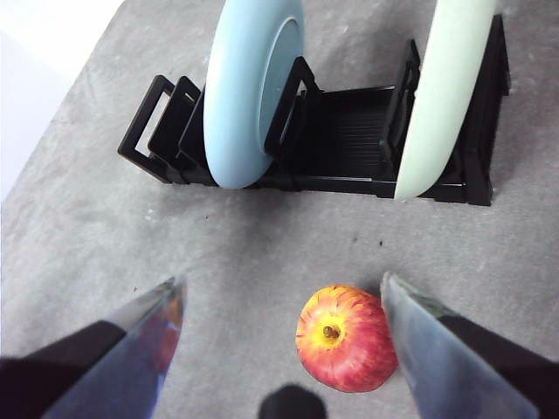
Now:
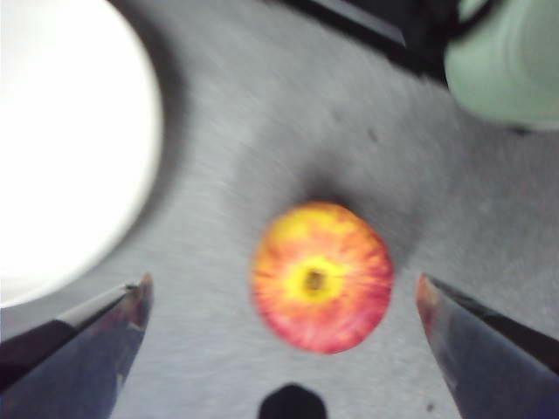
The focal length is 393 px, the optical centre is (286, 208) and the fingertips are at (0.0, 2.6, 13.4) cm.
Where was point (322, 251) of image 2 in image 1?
[328, 309]
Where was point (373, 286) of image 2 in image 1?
[361, 323]
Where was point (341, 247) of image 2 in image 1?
[336, 303]
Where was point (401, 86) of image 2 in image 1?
[391, 208]
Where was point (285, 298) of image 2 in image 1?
[313, 346]
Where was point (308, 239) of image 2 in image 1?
[319, 304]
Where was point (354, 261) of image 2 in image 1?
[345, 310]
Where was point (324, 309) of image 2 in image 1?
[337, 347]
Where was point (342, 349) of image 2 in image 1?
[356, 379]
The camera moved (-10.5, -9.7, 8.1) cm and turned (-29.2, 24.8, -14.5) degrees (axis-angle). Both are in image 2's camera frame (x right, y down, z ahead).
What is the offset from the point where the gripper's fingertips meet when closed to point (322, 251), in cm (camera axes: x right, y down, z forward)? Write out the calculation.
Match in image 1: (328, 309)
Lens distortion: small
Without the rotation = (328, 309) rotated by (29.2, -24.8, 14.5) degrees = (149, 87)
Parallax in x = 149 − 322 = -173 px
Pixels from centre = 149 − 286 = -137 px
Depth = (focal length × move right − pixels from centre × move ahead) / parallax = (393 × (-10.5) − (-137) × 8.1) / (-173) = (-4126.5 − (-1109.7)) / (-173) = -3016.8 / (-173) = 17.4 cm
Right of the camera = (x − centre x) × depth / focal length = (322 − 286) × 17.4 / 393 = 1.6 cm
Down from the camera = (y − centre y) × depth / focal length = (251 − 208) × 17.4 / 393 = 1.9 cm
Offset = (right, down, depth) − fingertips = (1.6, 1.9, 17.4) − (0.0, 2.6, 13.4) = (1.6, -0.7, 4.0) cm
Would closing now pinch that exact spot? no
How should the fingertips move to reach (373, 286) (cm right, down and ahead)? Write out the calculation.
Match in image 1: (361, 323)
Lens distortion: small
Without the rotation = (361, 323) rotated by (29.2, -24.8, 14.5) degrees = (181, 110)
Parallax in x = 181 − 373 = -192 px
Pixels from centre = 181 − 286 = -105 px
Depth = (focal length × move right − pixels from centre × move ahead) / parallax = (393 × (-10.5) − (-105) × 8.1) / (-192) = (-4126.5 − (-850.5)) / (-192) = -3276 / (-192) = 17.1 cm
Right of the camera = (x − centre x) × depth / focal length = (373 − 286) × 17.1 / 393 = 3.8 cm
Down from the camera = (y − centre y) × depth / focal length = (286 − 208) × 17.1 / 393 = 3.4 cm
Offset = (right, down, depth) − fingertips = (3.8, 3.4, 17.1) − (0.0, 2.6, 13.4) = (3.8, 0.8, 3.7) cm
Would closing now pinch that exact spot? no
